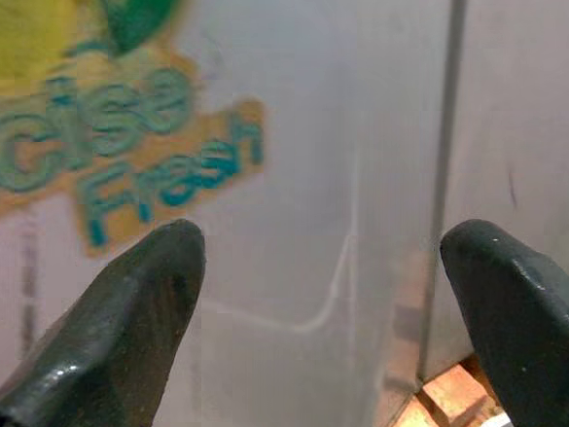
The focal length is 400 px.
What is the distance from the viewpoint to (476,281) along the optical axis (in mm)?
85

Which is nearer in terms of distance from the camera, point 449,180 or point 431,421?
point 449,180

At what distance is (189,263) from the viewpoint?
9.2cm

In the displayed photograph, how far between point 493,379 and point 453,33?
391 mm

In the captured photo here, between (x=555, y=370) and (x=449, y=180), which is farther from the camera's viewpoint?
(x=449, y=180)

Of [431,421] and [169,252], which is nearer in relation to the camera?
[169,252]

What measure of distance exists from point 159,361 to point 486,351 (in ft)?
0.218

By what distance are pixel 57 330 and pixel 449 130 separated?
459mm

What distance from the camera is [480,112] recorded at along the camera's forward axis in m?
0.452

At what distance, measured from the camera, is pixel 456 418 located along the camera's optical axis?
69.2 cm

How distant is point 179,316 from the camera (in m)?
0.086

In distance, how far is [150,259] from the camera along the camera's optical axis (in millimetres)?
77

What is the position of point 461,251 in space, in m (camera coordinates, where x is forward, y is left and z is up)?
(0.091, -0.041, -0.009)

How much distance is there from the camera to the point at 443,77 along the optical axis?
0.405 metres

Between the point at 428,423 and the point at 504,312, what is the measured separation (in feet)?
2.427

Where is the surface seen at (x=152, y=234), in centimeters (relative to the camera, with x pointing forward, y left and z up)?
(8.8, 2.9, -0.5)

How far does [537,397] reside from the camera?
6.6 centimetres

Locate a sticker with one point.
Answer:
(111, 132)
